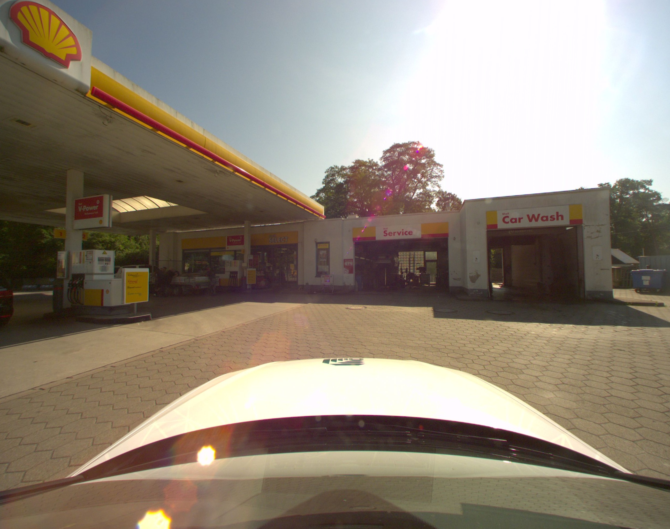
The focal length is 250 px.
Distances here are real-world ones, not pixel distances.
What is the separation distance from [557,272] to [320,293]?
11803 millimetres

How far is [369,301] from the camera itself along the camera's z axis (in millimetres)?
10874

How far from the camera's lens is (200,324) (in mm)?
6813

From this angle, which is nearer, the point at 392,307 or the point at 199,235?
the point at 392,307

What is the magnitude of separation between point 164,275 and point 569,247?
2078 centimetres

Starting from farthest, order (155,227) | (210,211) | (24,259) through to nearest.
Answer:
(24,259) > (155,227) > (210,211)

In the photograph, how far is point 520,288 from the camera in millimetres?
17297

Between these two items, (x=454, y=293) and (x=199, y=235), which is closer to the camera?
(x=454, y=293)

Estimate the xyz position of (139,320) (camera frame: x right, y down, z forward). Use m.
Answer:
(-5.69, 1.62, 7.13)

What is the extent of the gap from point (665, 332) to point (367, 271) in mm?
15805

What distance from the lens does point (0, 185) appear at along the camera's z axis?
31.7 feet

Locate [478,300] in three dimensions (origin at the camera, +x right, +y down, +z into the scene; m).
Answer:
(5.64, 1.48, 10.21)

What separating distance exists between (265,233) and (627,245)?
320 feet

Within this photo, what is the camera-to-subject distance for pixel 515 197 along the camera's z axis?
1107 centimetres

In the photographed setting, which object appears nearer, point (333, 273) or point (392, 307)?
point (392, 307)

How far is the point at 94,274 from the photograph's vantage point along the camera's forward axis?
25.1ft

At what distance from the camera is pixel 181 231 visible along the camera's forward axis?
20194 mm

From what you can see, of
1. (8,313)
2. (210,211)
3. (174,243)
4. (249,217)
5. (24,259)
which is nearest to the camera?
(8,313)

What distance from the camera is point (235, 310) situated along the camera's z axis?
9.17m

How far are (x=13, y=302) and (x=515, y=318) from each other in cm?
1344

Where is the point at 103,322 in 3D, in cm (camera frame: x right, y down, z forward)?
(-644, 160, 683)

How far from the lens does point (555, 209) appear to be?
34.7 feet

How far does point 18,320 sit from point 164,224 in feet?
39.8
